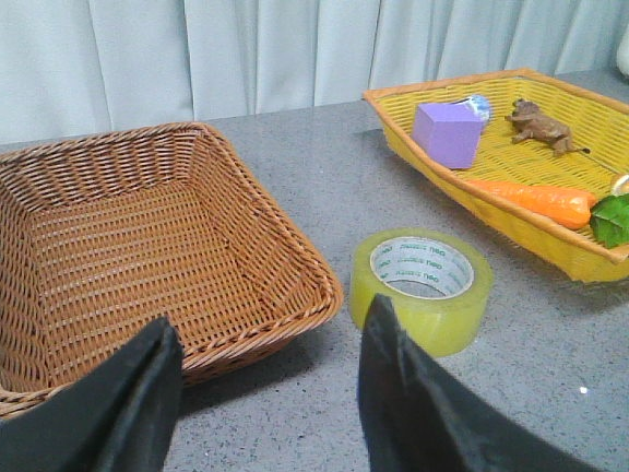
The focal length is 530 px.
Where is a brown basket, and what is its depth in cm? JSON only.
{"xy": [106, 234], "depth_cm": 52.8}
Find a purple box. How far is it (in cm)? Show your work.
Location: (448, 130)
Edge pixels: (413, 125), (478, 142)
Size in pixels = √((478 − 413)² + (142 − 125)²) = 67 px
Real size ≈ 7.6 cm
Distance = focal length × real size / size in pixels = 530 × 7.6 / 67 = 60.1 cm
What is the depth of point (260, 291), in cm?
45.4
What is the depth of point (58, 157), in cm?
55.6
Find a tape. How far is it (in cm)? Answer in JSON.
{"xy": [436, 279], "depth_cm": 47.9}
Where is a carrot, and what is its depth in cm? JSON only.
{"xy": [567, 207], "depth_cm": 51.2}
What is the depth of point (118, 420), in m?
0.082
